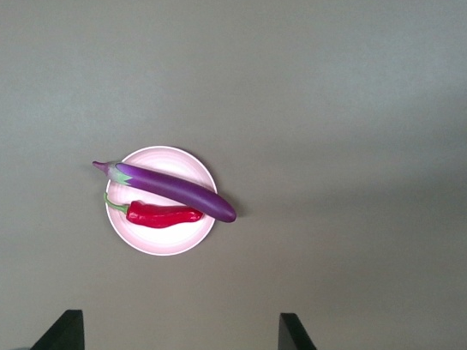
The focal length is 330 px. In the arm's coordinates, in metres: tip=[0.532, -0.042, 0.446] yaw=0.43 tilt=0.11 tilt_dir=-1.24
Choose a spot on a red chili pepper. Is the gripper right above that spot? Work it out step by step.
Red chili pepper: at (141, 214)
Going straight down, the gripper lands at: (198, 197)
Offset right in the picture ≈ -0.100 m
Offset up in the picture ≈ -0.031 m
Picture right, in the arm's axes = (cos(yaw), sin(yaw)) = (cos(0.43), sin(0.43)) = (0.909, 0.417)
Picture up, in the arm's axes = (-sin(yaw), cos(yaw)) = (-0.417, 0.909)
Move = offset right * picture right + offset up * picture up = -0.100 * (0.909, 0.417) + (-0.031) * (-0.417, 0.909) = (-0.078, -0.070) m
Target = tip + move = (0.532, -0.042) + (-0.078, -0.070) = (0.454, -0.112) m
Length of the move = sqrt((-0.078)^2 + (-0.070)^2) = 0.105 m
Lined up (within 0.02 m)? 0.105 >= 0.02, so no
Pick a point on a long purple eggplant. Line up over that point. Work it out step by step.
Long purple eggplant: at (193, 195)
Going straight down, the gripper lands at: (198, 197)
Offset right in the picture ≈ -0.009 m
Offset up in the picture ≈ 0.005 m
Picture right, in the arm's axes = (cos(yaw), sin(yaw)) = (cos(0.43), sin(0.43)) = (0.909, 0.417)
Picture up, in the arm's axes = (-sin(yaw), cos(yaw)) = (-0.417, 0.909)
Move = offset right * picture right + offset up * picture up = -0.009 * (0.909, 0.417) + 0.005 * (-0.417, 0.909) = (-0.010, 0.001) m
Target = tip + move = (0.532, -0.042) + (-0.010, 0.001) = (0.522, -0.041) m
Length of the move = sqrt((-0.010)^2 + 0.001^2) = 0.010 m
Lined up to begin with (within 0.02 m)? 0.010 < 0.02, so yes
